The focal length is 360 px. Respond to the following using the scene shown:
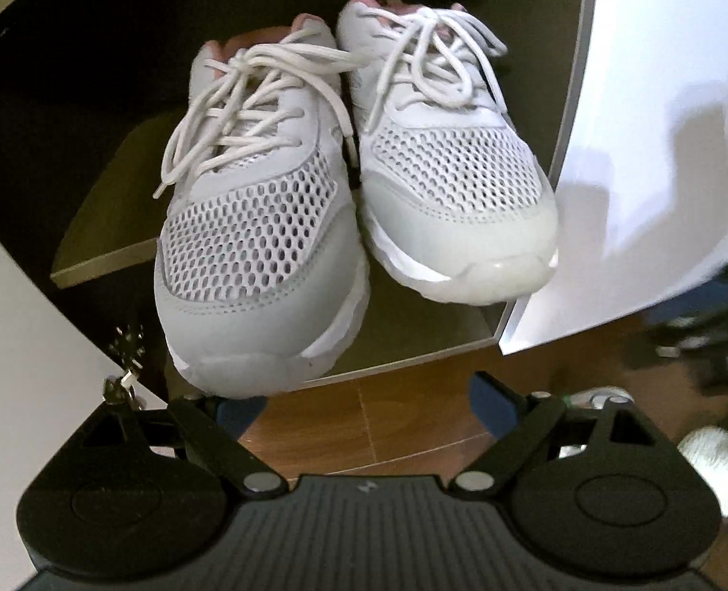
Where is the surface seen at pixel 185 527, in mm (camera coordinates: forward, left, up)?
(45, 30, -38)

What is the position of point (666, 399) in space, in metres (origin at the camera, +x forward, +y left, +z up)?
(0.417, -0.494, -0.174)

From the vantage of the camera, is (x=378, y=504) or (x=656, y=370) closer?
(x=378, y=504)

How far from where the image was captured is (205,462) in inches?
2.71

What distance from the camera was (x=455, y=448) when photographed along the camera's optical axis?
441 millimetres

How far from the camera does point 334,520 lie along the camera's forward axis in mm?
51

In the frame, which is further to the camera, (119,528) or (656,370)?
(656,370)

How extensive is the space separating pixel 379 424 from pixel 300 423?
11.3cm

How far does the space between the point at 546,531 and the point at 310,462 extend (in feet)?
1.516

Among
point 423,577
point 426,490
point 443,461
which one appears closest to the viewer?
point 423,577

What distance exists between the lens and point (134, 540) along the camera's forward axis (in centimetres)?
3.9

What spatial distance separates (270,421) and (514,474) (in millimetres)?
485

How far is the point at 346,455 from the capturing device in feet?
1.490

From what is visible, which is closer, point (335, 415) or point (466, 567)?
point (466, 567)

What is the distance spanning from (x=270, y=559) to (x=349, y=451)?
0.450 metres

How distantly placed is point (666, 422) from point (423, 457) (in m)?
0.406

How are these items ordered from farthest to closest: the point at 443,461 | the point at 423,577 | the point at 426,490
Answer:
the point at 443,461 → the point at 426,490 → the point at 423,577

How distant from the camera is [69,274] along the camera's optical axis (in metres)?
0.211

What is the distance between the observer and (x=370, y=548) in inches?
1.76

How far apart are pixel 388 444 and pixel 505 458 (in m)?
0.424

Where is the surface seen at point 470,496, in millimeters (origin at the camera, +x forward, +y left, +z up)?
(57, -19, -37)

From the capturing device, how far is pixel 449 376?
509 mm

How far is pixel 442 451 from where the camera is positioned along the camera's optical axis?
1.450 feet
